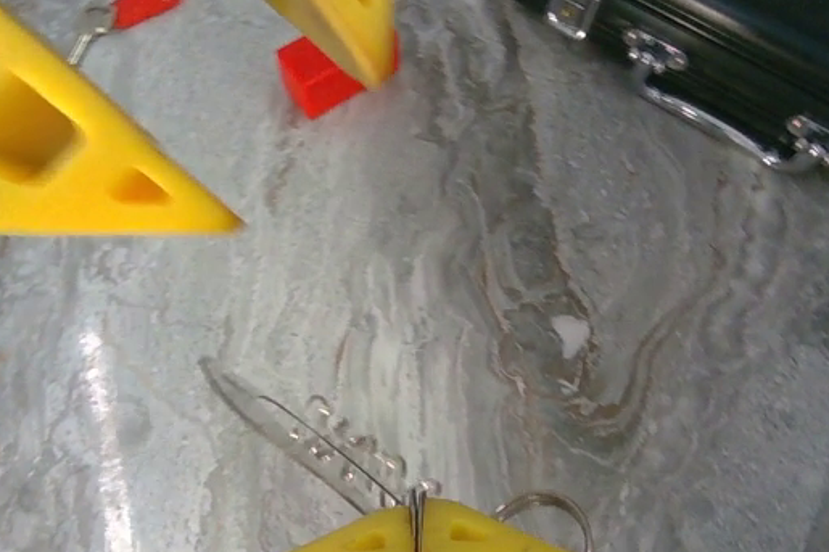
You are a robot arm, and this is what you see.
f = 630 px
Does moving the red block at (324,76) a short way to the right in the image take it farther from the red key at (142,7)? yes
Which direction, left or right, do you sweep the red block at (324,76) to get it farther from the gripper, as the camera sees it? left
To slide the black case at (728,12) toward the centre of the photo, which side of it should I push, left or right? right
